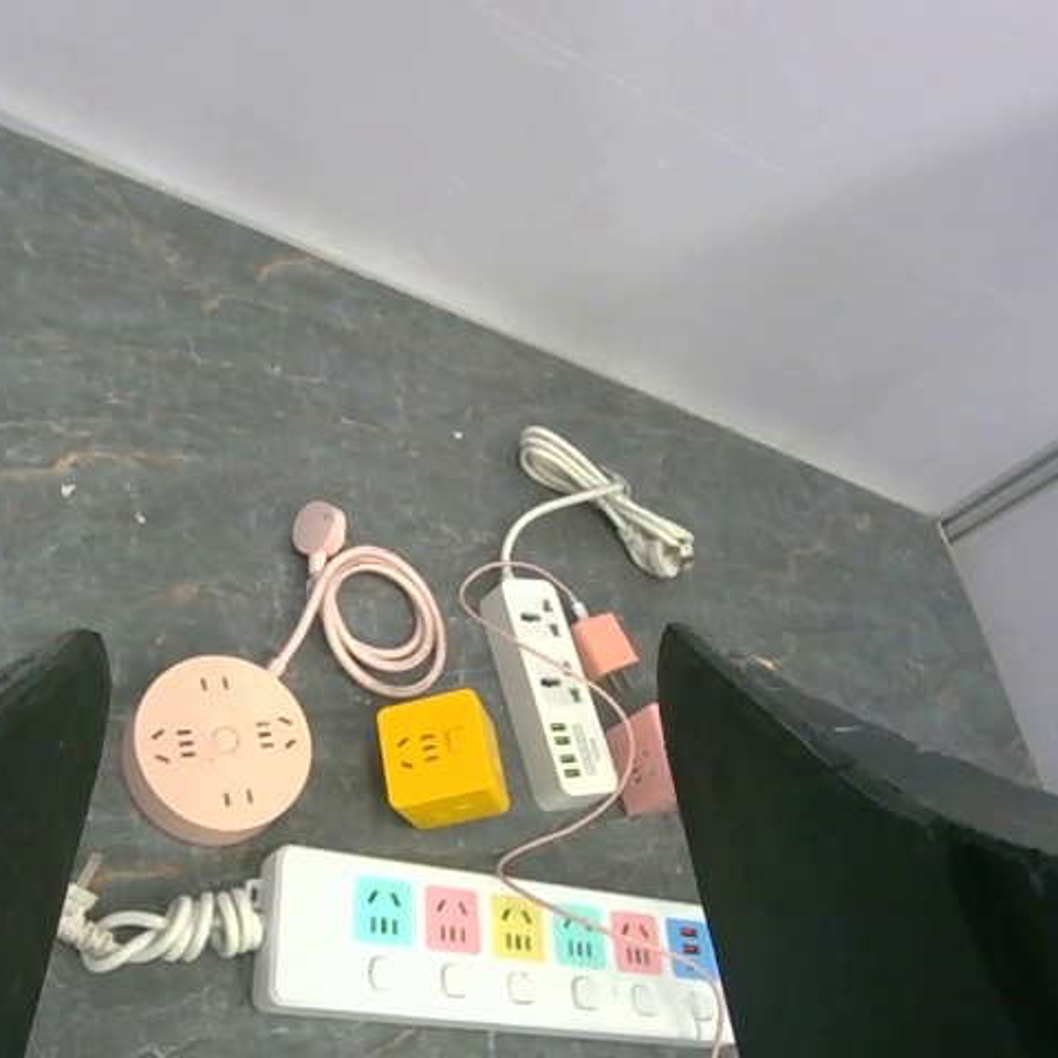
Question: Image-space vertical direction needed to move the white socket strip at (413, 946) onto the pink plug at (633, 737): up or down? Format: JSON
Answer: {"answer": "up"}

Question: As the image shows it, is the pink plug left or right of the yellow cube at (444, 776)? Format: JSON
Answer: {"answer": "right"}

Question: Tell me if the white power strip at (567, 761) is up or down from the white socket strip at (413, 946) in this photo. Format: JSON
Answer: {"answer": "up"}

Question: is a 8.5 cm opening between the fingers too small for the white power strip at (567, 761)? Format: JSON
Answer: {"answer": false}

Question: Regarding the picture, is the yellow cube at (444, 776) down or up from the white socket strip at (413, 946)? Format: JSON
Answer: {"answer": "up"}

